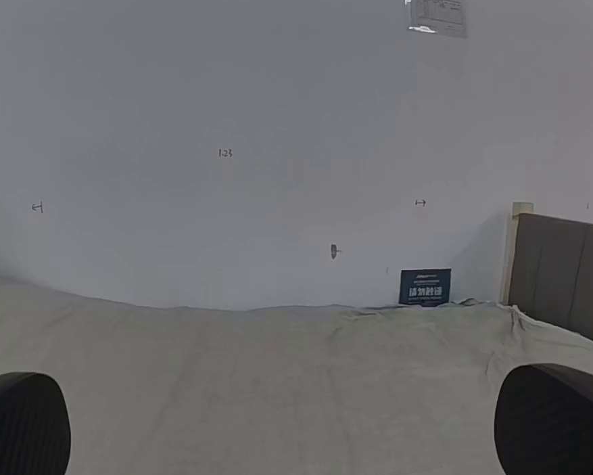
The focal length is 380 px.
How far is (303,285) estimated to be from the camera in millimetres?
1193

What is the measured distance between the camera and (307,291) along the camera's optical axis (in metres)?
1.197

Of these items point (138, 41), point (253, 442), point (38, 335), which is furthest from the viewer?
point (138, 41)

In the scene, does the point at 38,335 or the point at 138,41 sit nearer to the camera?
the point at 38,335

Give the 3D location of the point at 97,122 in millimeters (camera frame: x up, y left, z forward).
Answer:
(348, 633, 1075)

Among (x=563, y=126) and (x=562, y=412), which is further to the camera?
(x=563, y=126)

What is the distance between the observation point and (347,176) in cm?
115.2

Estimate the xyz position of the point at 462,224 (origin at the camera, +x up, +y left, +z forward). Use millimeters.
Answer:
(30, -550, 1201)

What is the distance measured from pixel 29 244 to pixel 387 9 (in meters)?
1.443

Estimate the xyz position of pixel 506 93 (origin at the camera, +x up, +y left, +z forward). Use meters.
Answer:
(0.474, -0.733, 1.140)

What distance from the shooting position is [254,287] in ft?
3.883

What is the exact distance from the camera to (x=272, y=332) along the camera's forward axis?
3.175ft

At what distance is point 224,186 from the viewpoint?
1.131 metres

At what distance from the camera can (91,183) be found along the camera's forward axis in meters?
1.104

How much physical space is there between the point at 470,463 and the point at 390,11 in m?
1.218

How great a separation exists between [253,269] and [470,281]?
28.67 inches

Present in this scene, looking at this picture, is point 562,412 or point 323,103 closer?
point 562,412

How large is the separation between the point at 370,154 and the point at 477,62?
0.508 metres

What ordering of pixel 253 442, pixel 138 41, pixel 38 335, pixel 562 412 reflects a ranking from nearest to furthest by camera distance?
pixel 562 412 < pixel 253 442 < pixel 38 335 < pixel 138 41

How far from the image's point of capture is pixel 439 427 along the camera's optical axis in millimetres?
564

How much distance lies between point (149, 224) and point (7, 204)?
1.826 ft

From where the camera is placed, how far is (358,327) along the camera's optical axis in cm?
99.7

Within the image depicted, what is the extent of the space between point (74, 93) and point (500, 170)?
1.447m
